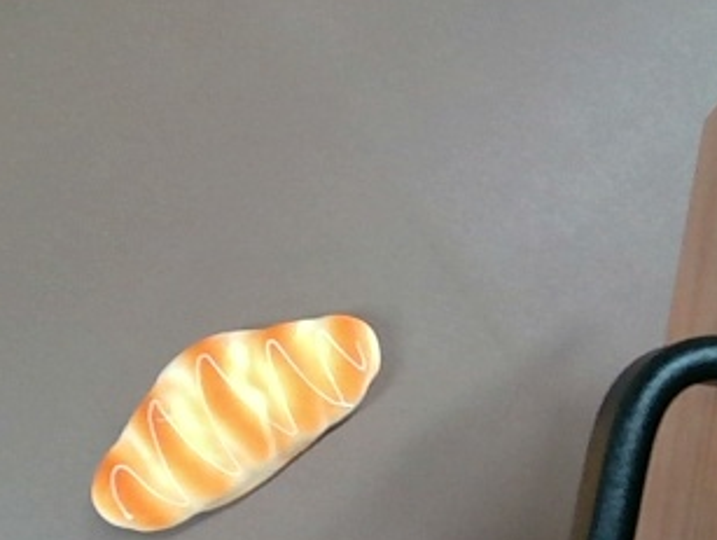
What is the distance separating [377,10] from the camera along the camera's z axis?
0.430m

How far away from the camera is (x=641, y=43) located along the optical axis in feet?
1.382

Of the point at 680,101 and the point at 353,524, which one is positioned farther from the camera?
the point at 680,101

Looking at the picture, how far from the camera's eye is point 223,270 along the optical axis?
1.338ft

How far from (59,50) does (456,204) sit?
0.654ft

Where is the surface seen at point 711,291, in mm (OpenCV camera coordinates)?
(87, 5, 221)

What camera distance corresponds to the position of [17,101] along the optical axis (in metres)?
0.428

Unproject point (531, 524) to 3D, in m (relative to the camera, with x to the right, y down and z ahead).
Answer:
(0.074, 0.109, 0.381)

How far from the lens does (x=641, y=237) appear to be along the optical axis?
1.325ft

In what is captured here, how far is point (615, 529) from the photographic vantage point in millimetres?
133

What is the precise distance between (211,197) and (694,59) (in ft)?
0.756

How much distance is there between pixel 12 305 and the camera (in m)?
0.409

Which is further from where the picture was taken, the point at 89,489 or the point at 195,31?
the point at 195,31

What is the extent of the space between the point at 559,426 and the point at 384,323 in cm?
8.9

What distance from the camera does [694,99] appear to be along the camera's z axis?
1.362 feet

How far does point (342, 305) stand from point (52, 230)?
0.136m

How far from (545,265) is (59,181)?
224mm

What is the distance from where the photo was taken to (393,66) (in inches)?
16.69

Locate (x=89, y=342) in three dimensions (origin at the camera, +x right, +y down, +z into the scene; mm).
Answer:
(-119, 33, 404)

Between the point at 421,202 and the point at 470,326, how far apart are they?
60 mm

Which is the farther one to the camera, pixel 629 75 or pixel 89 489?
pixel 629 75
